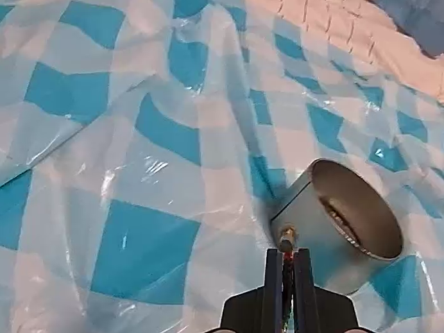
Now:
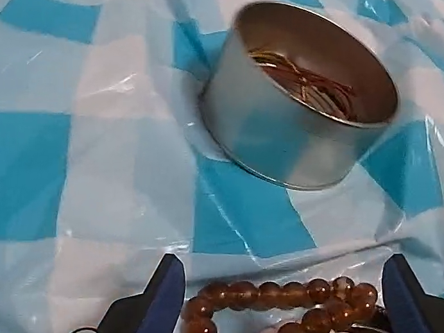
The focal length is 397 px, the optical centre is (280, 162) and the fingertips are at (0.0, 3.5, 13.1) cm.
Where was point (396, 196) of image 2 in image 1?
[392, 305]
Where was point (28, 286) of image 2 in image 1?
out of view
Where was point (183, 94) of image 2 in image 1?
[262, 218]
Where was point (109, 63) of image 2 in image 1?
[220, 187]
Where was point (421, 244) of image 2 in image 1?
out of view
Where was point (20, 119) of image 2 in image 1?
[161, 217]
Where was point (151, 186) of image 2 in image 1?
[248, 280]
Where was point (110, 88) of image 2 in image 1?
[226, 208]
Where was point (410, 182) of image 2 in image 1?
[402, 297]
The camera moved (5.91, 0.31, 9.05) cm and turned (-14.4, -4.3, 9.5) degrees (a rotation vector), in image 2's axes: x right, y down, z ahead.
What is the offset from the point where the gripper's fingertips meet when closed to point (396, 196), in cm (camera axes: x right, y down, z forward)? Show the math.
Same point in image 1: (392, 305)
Lens distortion: too large to triangulate
Depth by eye ≈ 20.7 cm
Right of the camera ≈ 6.2 cm
Down from the camera ≈ 1.8 cm
Offset = (right, down, depth) - fingertips = (6.2, 1.8, 20.7) - (0.0, 3.5, 13.1) = (6.2, -1.7, 7.6) cm
Would the fingertips close on that exact spot? no
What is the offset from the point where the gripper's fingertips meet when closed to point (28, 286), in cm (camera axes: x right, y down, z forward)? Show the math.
Same point in image 1: out of view, so can't triangulate
Depth by eye ≈ 12.6 cm
Right of the camera ≈ -9.8 cm
Down from the camera ≈ 4.8 cm
Offset = (right, down, depth) - fingertips = (-9.8, 4.8, 12.6) - (0.0, 3.5, 13.1) = (-9.8, 1.3, -0.5) cm
Would the fingertips close on that exact spot? no
